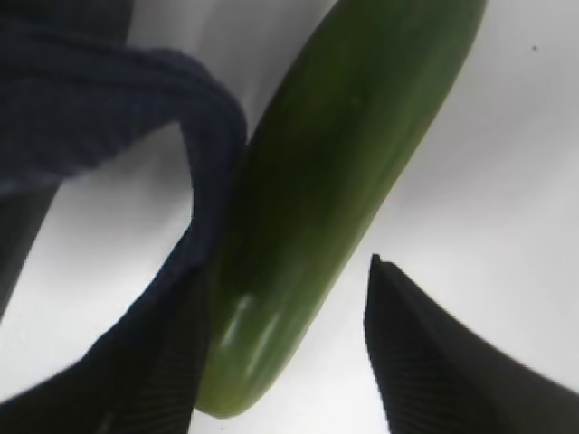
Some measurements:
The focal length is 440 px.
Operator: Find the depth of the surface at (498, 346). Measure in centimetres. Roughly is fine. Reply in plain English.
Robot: I'd estimate 17 centimetres.
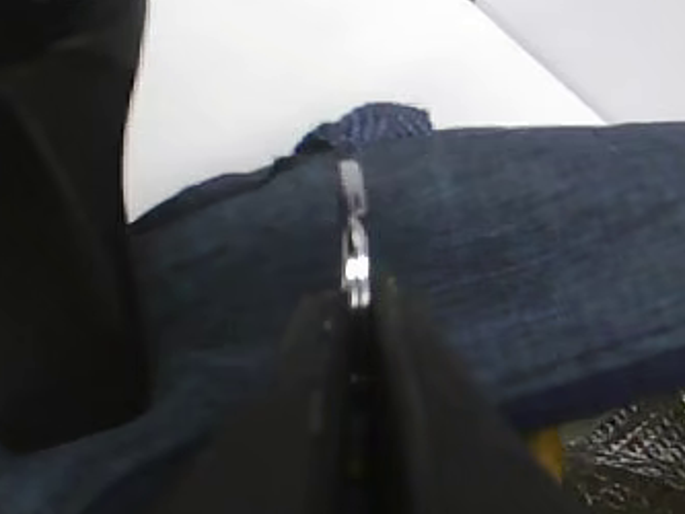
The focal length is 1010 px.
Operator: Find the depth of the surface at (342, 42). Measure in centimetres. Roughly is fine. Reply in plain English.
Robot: I'd estimate 50 centimetres.
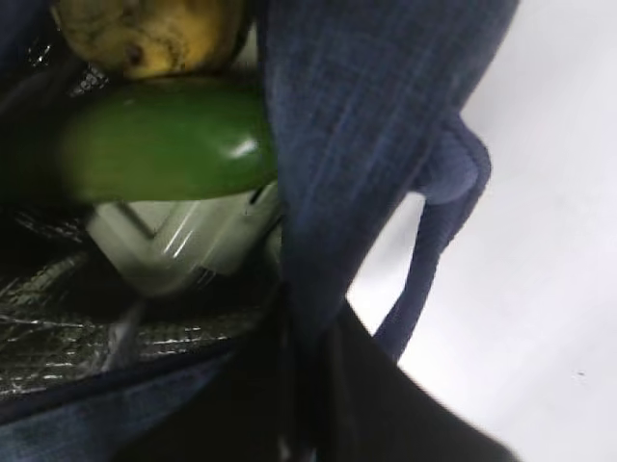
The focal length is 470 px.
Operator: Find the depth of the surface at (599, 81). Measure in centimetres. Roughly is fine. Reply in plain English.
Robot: I'd estimate 27 centimetres.
